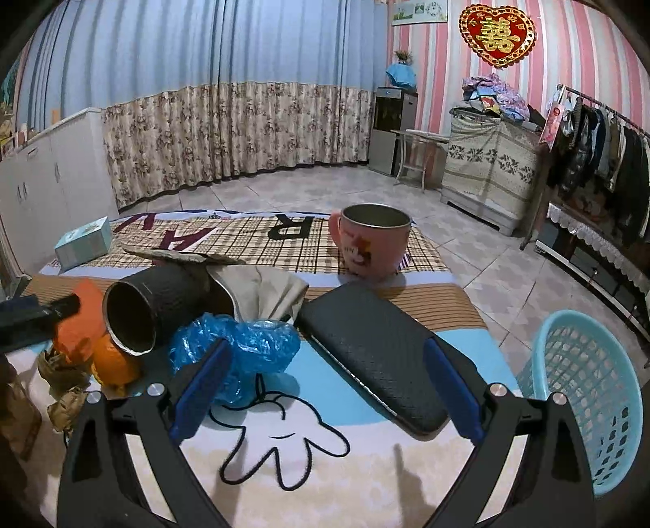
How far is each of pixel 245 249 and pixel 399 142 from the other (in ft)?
8.528

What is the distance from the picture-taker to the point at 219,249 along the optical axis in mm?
321

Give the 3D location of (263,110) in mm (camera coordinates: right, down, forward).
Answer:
(-595, -1482, 1998)

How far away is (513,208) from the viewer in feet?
4.840

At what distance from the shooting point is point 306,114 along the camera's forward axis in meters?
2.241

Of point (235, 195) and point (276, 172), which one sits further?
point (276, 172)

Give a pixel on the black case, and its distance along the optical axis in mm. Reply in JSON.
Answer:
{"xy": [378, 358], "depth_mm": 180}

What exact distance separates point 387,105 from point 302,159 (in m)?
1.139

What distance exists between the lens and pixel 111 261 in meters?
0.279

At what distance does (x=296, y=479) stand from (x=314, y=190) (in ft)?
6.669

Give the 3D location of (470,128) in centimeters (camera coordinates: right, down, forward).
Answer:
(114.0, -109.1, 151.1)

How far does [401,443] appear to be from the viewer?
0.134 m

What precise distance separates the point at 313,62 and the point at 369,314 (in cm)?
270.6

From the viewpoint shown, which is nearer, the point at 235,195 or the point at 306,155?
the point at 235,195

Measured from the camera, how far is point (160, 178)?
1.776m

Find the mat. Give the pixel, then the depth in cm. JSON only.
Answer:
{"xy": [366, 479], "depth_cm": 11.3}

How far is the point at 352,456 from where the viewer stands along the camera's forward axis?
0.128 m

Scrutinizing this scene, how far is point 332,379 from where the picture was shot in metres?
0.180
